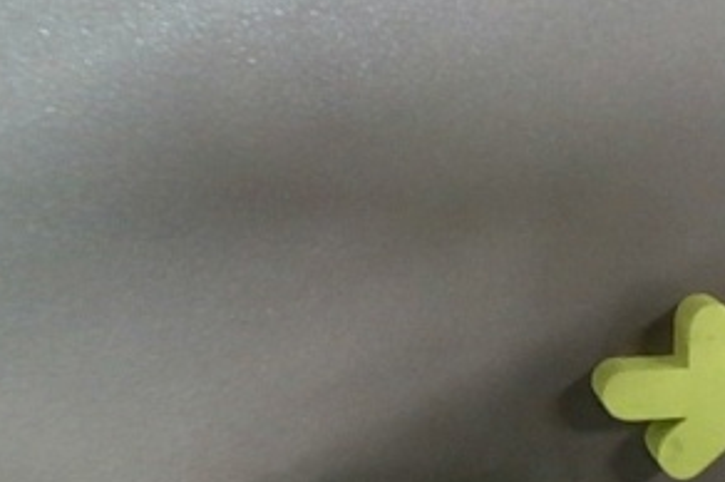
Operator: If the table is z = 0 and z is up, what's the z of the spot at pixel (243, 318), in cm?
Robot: 0.0 cm
